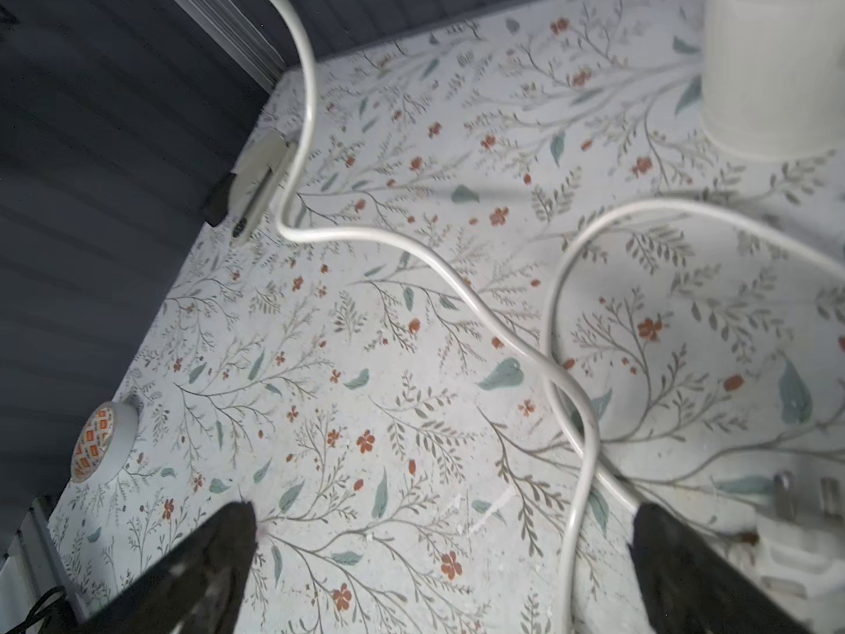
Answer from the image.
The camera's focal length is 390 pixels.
Query: How far to go forward till I'm level with the plug?
Result: 4.0 centimeters.
Query: Tell me whether the plug is left or right of the end effector.
Result: Right.
